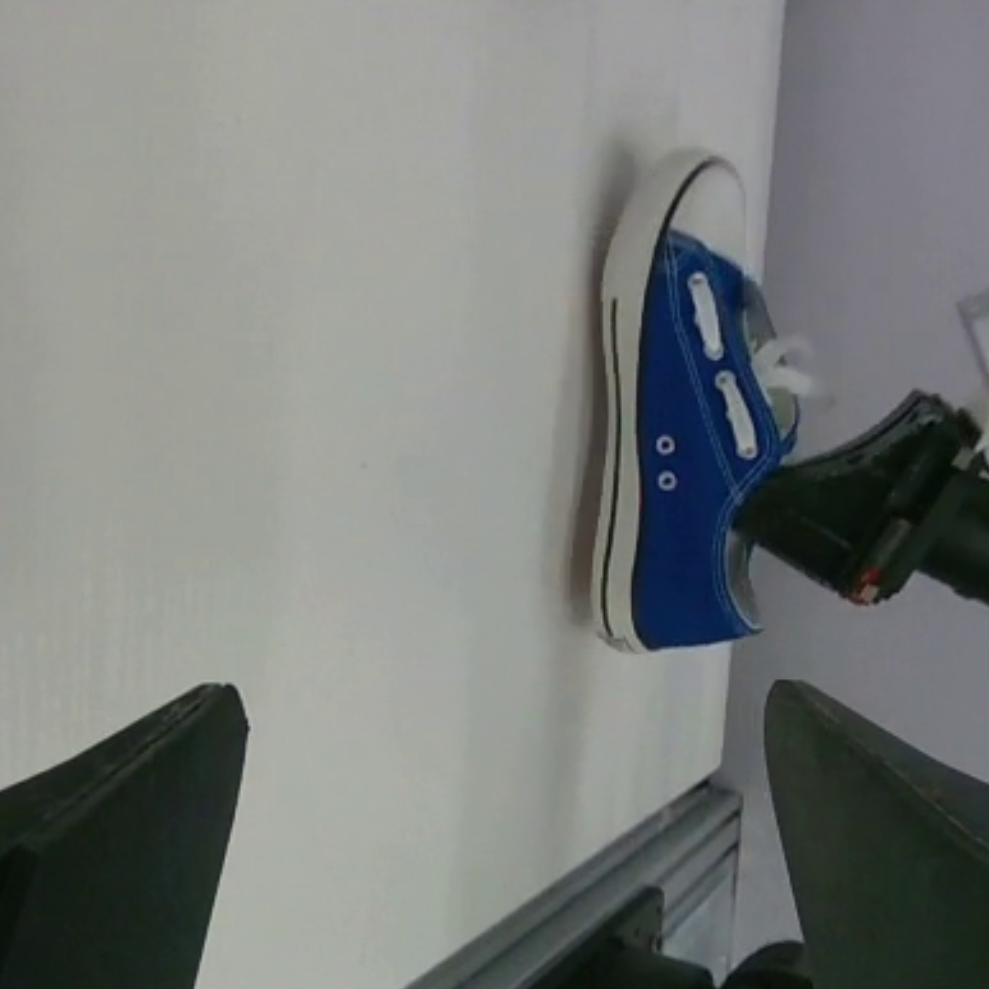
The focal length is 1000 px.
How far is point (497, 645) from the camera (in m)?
0.46
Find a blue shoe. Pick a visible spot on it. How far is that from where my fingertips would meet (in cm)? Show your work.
Where the fingertips would meet: pixel (499, 707), depth ≈ 14.9 cm
Blue shoe: pixel (698, 435), depth ≈ 48.4 cm
Ahead = object depth − fingertip depth = 48.4 − 14.9 = 33.5 cm
Right of the fingertips ≈ 9.9 cm
Down from the fingertips ≈ -8.9 cm
Total distance = √(ahead² + right² + down²) = √(33.5² + 9.9² + (-8.9)²) = 36.0 cm
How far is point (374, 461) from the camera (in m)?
0.36
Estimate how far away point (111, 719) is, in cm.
27.1
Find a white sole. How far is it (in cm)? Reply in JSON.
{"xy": [652, 205], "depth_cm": 49.4}
